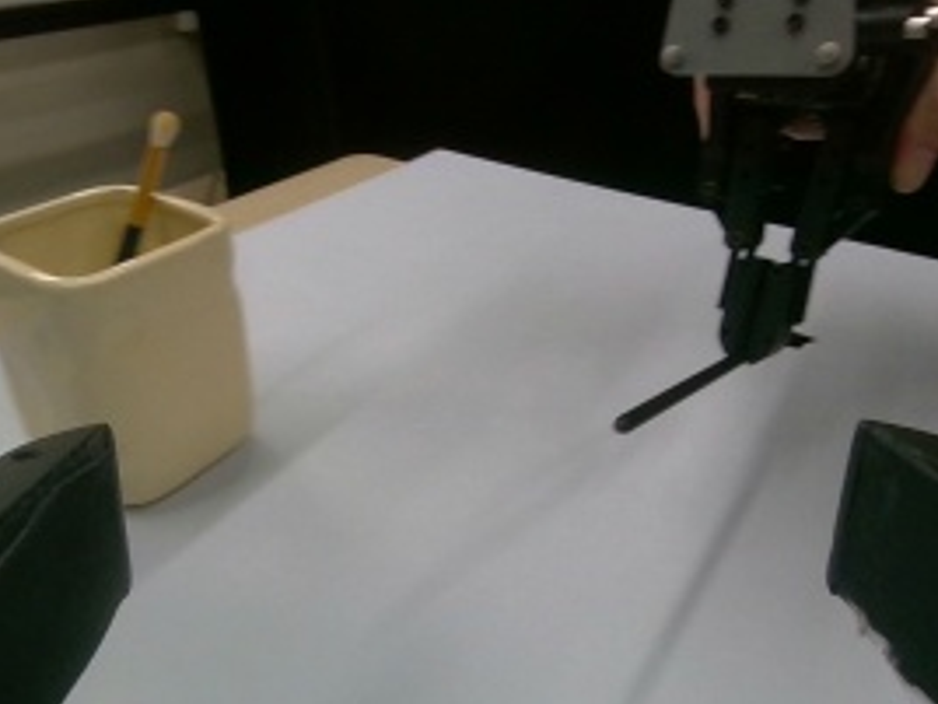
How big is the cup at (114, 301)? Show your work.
Actual size ≈ 13.3 cm
Edge pixels: (79, 195), (177, 487)
Size in pixels = √((177 - 79)² + (487 - 195)²) = 308 px
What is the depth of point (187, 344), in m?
0.30
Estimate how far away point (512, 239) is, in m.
0.56
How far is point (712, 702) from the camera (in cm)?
25.0
